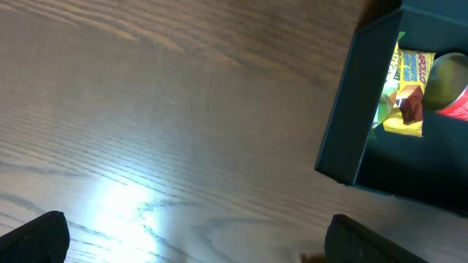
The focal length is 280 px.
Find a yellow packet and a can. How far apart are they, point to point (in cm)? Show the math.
Yellow packet: pixel (415, 61), depth ≈ 32.5 cm
Can: pixel (446, 100), depth ≈ 30.3 cm
Difference across the image ≈ 5.1 cm
Depth difference = 32.5 - 30.3 = 2.2 cm
Distance = √(difference across the image² + depth difference²) = √(5.1² + 2.2²) = 5.6 cm
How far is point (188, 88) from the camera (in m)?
0.35
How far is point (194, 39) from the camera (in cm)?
35.1
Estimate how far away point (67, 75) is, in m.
0.35
